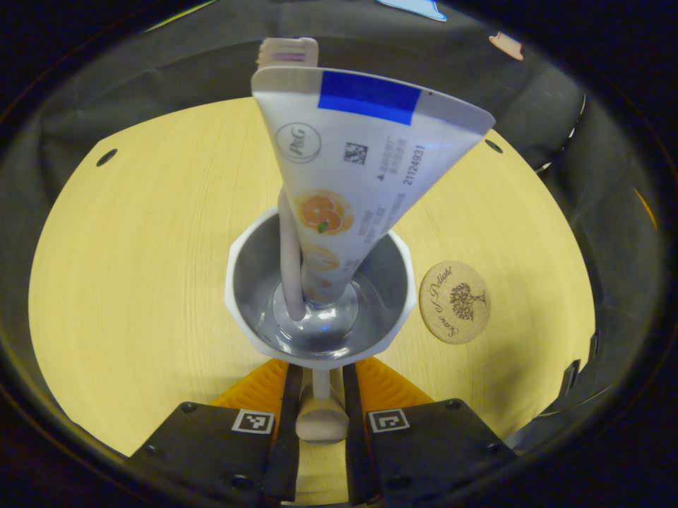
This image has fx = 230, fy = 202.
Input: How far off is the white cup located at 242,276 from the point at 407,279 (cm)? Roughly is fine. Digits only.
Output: 7
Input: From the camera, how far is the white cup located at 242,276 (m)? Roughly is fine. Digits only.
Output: 0.09
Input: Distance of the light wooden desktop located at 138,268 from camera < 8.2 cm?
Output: no
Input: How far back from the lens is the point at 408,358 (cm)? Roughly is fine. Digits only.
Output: 17
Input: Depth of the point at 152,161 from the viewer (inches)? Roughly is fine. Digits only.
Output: 8
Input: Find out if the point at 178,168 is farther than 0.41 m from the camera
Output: no
